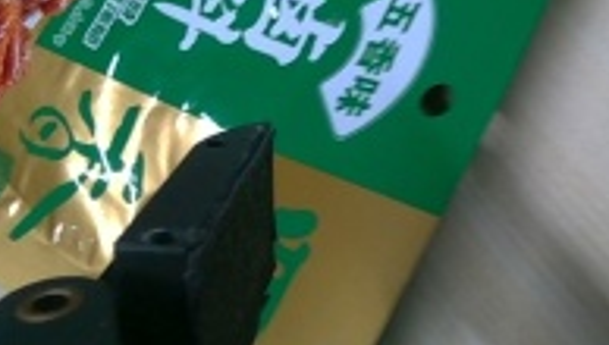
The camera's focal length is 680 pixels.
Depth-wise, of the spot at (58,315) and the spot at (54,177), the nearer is the spot at (58,315).
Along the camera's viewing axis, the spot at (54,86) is 7.6 inches out.
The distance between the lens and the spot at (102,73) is 7.4 inches.
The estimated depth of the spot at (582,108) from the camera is 5.5 inches.
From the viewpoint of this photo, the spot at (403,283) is 5.1 inches away.
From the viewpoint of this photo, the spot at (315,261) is 5.5 inches away.
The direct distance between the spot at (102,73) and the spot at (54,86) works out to 0.6 inches.
